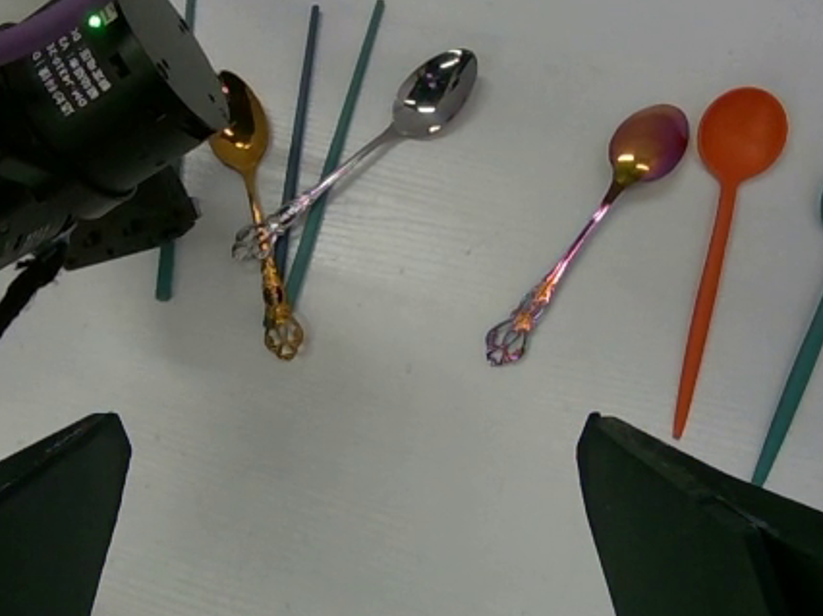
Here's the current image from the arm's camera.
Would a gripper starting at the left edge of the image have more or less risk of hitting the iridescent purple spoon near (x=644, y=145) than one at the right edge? Less.
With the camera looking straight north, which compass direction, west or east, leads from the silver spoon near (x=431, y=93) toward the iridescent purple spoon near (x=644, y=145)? East.
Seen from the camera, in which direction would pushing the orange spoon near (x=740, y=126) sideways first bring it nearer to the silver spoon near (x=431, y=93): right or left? Left.
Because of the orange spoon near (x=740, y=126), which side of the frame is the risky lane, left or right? Right.
